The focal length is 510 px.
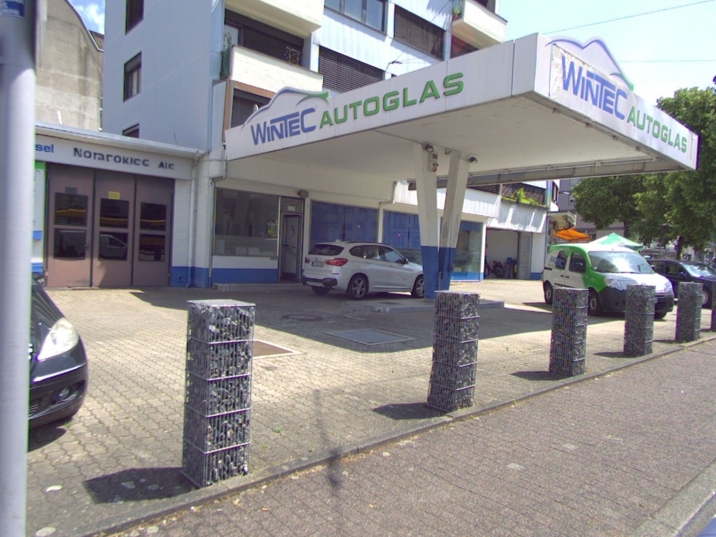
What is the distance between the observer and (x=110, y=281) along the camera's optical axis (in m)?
13.7

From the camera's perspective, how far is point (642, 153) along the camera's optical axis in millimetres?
13159

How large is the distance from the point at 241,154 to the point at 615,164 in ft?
32.9

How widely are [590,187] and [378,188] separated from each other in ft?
128

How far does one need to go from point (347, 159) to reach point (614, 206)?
41081 mm

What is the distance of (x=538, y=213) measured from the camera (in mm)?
28648

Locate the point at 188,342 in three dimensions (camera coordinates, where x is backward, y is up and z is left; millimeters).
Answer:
(-6556, -944, 2246)

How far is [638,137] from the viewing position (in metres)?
10.3

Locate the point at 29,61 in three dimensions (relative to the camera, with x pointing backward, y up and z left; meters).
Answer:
(-1.88, 0.78, 1.28)

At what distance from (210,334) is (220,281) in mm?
8213

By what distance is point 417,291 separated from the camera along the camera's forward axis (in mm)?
15741

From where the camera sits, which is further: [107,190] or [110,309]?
[107,190]

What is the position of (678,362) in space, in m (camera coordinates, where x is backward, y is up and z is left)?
(-7.22, -1.23, -4.35)

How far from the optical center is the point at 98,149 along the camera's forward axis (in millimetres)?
13055

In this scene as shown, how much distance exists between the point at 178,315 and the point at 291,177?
7.89m

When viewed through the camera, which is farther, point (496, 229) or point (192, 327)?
point (496, 229)

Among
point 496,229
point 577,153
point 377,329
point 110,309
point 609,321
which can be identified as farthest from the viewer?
point 496,229

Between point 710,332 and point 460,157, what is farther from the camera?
point 460,157

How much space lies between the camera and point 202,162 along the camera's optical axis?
15.1 metres

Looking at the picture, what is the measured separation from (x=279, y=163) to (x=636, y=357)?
11.5 meters

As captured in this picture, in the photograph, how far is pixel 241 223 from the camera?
20.4 m

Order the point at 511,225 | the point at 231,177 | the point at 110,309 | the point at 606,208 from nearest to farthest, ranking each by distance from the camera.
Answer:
the point at 110,309, the point at 231,177, the point at 511,225, the point at 606,208

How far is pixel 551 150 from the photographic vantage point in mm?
13282
